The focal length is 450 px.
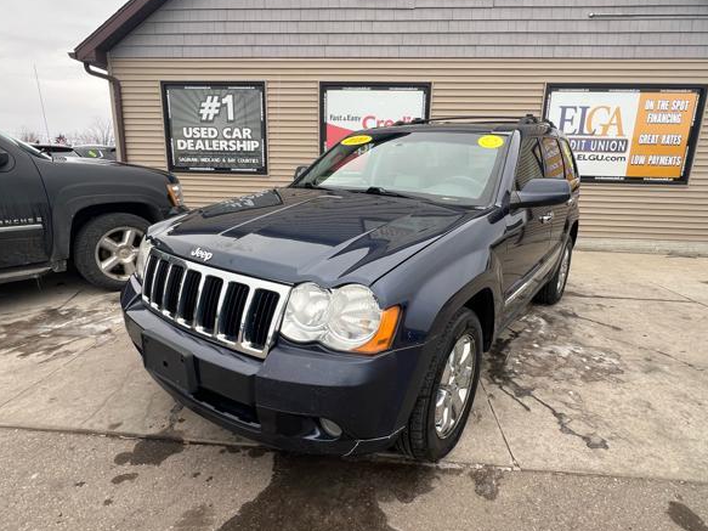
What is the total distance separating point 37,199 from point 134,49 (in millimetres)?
4956

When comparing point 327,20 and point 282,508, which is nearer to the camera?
point 282,508

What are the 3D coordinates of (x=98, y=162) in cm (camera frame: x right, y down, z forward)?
(-268, -108, 481)

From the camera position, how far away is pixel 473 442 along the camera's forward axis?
241 cm

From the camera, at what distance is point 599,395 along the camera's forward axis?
2.94 metres

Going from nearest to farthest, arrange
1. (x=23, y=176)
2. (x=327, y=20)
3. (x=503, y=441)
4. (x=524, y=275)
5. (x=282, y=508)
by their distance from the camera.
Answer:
1. (x=282, y=508)
2. (x=503, y=441)
3. (x=524, y=275)
4. (x=23, y=176)
5. (x=327, y=20)

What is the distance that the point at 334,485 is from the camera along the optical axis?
2096 millimetres

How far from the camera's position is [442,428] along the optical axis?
218 centimetres

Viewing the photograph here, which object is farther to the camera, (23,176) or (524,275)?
(23,176)

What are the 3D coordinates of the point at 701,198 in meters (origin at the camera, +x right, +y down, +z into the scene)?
(5.82, -1.12, 7.55)

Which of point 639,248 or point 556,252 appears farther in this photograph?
point 639,248

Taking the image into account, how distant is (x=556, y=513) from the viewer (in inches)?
76.7

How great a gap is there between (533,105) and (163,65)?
631cm

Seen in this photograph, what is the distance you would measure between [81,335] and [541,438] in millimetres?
3522

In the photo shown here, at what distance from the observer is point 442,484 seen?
2109 millimetres

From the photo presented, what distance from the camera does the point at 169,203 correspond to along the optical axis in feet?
16.5

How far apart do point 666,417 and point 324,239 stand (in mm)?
2381

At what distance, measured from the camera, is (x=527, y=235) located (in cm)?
296

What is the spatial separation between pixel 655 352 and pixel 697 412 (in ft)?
3.07

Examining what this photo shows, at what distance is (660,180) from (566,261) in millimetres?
4115

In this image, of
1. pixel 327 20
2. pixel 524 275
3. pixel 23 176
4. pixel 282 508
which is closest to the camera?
pixel 282 508

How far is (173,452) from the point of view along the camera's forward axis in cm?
230

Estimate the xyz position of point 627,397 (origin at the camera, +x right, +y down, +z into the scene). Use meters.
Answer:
(1.78, 0.86, 2.91)
